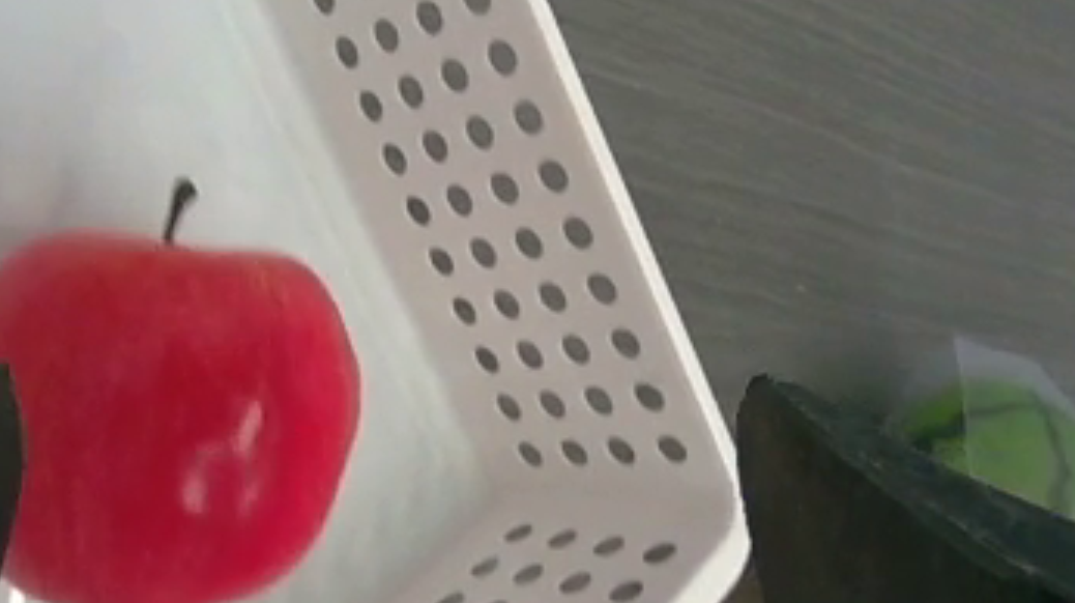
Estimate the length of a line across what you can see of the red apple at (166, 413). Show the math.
True span ≈ 6.8 cm
Endpoints: (114, 233), (220, 600)
Span in the image = √((220 - 114)² + (600 - 233)²) = 382 px
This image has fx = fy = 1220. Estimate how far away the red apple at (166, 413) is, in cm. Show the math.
Depth = focal length · true span / span in the image = 1220 · 6.8 / 382 = 21.7 cm
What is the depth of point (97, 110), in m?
0.29
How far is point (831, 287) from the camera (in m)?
0.48
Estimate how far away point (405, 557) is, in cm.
32.7
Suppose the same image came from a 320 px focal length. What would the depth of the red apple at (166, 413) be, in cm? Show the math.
Depth = focal length · true span / span in the image = 320 · 6.8 / 382 = 5.7 cm
